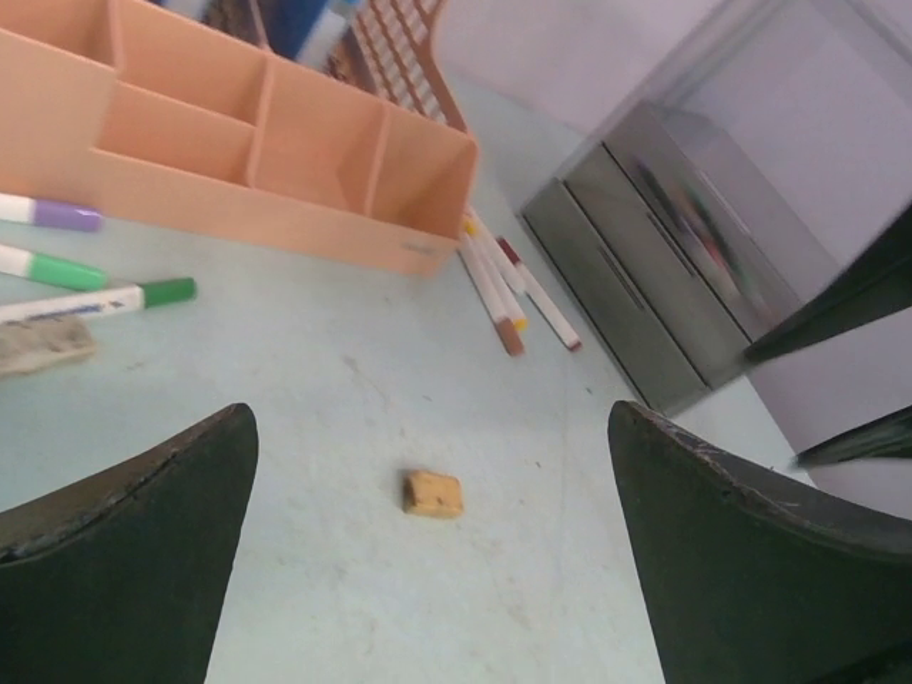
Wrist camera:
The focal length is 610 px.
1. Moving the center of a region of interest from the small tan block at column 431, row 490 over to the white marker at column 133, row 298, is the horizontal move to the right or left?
left
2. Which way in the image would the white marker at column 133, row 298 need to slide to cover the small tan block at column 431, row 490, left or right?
right
